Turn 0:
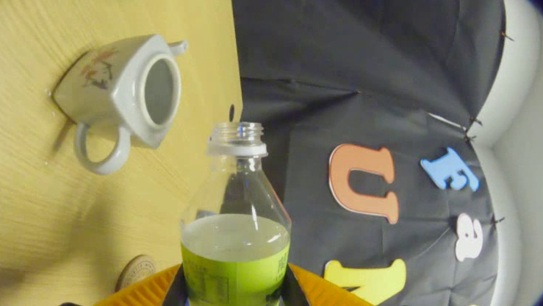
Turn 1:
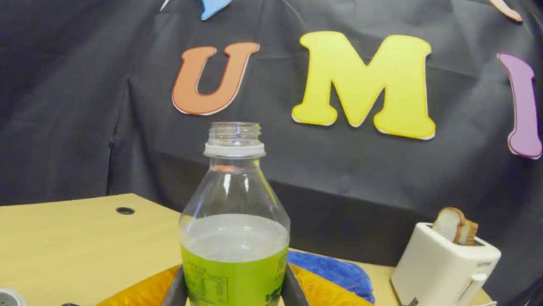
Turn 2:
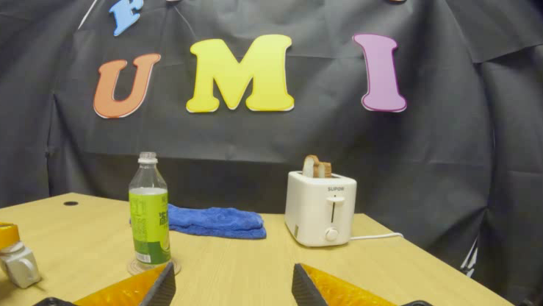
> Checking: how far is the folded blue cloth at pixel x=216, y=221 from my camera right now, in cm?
51.7 centimetres
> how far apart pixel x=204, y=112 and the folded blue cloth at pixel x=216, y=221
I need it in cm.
39.1 centimetres
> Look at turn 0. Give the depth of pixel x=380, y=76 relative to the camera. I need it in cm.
103.3 centimetres
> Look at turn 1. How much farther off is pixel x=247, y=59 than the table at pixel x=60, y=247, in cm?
43.0 centimetres
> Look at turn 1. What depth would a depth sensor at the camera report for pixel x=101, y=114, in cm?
80.9 centimetres
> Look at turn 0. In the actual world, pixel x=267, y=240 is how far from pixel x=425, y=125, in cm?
111.8 centimetres
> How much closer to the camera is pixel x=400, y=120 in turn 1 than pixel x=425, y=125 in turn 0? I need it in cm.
46.9 centimetres
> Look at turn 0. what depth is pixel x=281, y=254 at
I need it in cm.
10.5 centimetres
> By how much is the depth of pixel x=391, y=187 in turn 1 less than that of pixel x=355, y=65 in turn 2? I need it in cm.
16.4 centimetres
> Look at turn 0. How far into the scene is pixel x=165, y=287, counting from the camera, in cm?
9.1 centimetres
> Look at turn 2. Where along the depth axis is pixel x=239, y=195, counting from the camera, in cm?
70.1 centimetres
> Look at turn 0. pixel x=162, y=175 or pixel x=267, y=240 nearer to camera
pixel x=267, y=240
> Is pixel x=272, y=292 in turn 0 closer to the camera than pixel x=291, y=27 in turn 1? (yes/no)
yes
